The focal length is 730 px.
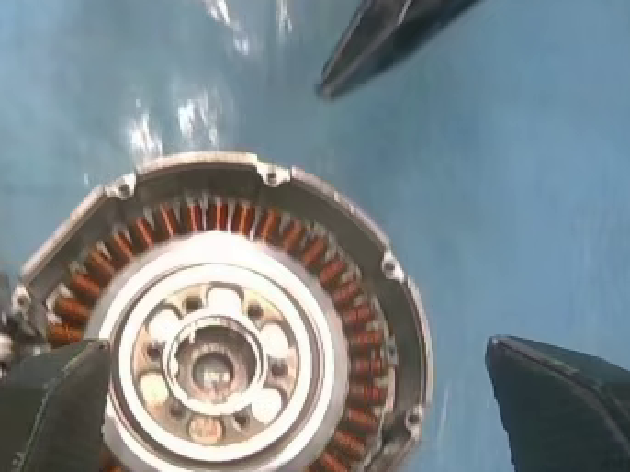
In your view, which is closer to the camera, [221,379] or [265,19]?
[221,379]

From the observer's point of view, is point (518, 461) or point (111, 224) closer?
point (518, 461)

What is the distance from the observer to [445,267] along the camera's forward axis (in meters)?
0.200

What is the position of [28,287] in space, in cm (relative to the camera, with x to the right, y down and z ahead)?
(-6.2, 1.1, 15.0)

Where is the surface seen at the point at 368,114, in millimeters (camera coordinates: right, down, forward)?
(15, -34, 210)

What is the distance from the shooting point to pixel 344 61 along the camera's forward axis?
141 millimetres

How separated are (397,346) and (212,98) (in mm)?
89

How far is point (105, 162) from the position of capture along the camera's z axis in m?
0.194

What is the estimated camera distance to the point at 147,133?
0.198 metres

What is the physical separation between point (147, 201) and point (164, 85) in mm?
52

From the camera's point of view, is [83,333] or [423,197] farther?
[423,197]

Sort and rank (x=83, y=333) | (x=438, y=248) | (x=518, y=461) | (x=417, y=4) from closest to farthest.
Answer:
(x=518, y=461)
(x=417, y=4)
(x=83, y=333)
(x=438, y=248)

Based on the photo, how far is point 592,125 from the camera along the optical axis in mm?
220

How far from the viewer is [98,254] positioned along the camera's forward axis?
15.9 cm

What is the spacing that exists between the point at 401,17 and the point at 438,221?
8.6 cm

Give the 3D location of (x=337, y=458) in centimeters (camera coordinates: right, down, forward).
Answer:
(0.5, 4.9, 15.5)

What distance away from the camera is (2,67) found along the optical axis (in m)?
0.197

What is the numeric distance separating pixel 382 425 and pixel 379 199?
69 mm

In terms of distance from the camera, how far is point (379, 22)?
0.130 metres

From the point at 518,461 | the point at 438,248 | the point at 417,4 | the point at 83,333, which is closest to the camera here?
the point at 518,461

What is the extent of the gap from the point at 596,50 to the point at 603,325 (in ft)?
0.273

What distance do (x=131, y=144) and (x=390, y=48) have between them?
90mm

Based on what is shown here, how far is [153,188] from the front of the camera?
0.538 feet
